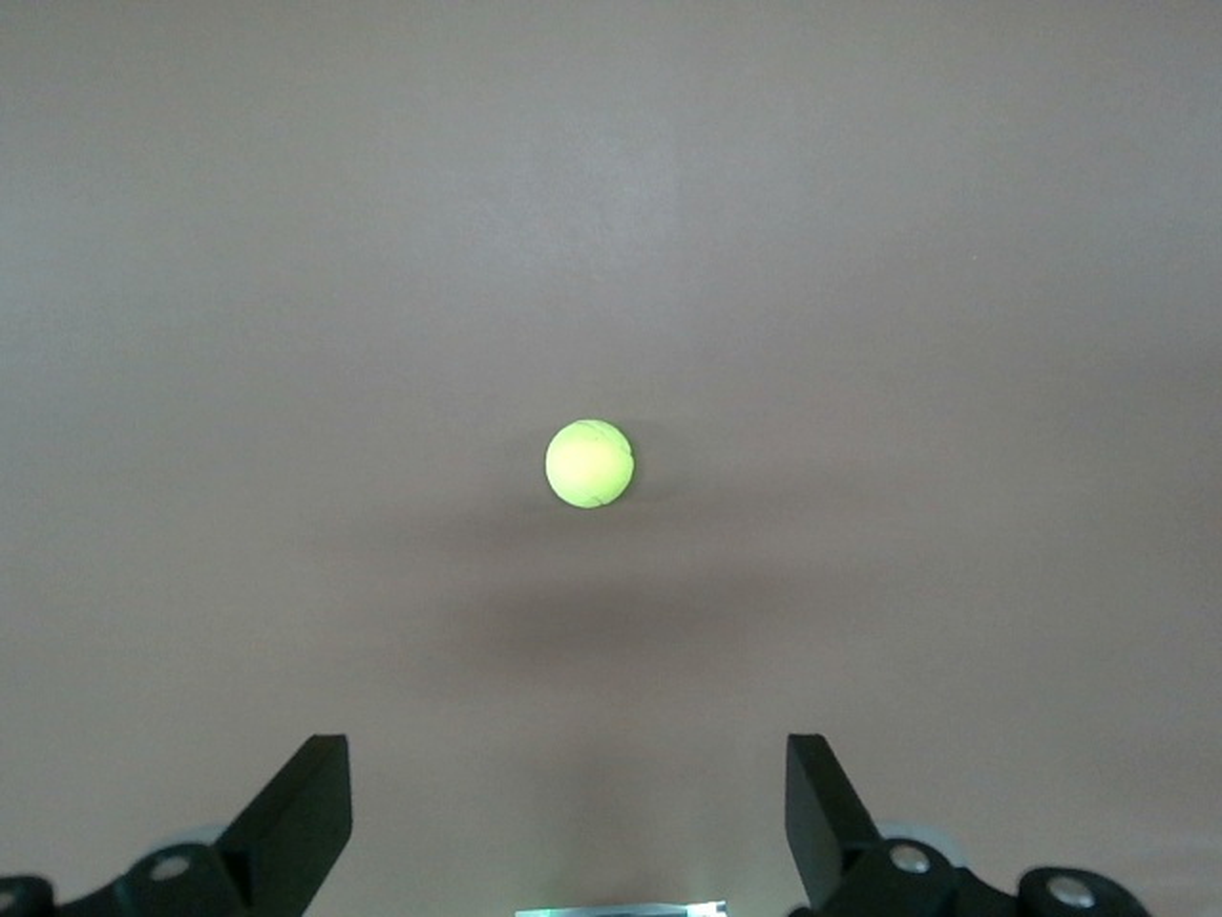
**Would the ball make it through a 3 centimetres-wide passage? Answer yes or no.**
no

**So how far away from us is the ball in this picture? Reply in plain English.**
It's 54 centimetres away.

